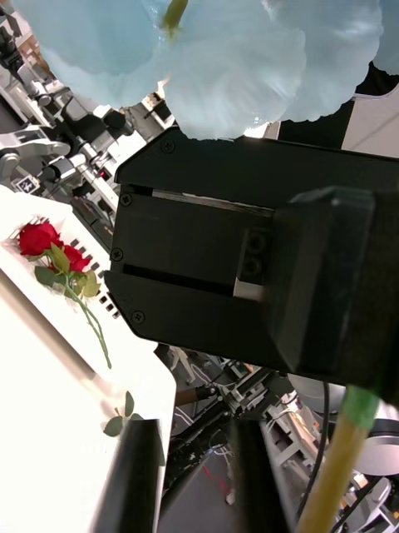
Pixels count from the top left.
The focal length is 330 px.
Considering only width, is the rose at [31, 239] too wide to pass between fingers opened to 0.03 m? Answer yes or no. yes
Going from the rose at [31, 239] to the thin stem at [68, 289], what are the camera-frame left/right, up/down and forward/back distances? 0.064 m to the right, 0.101 m down, 0.027 m forward
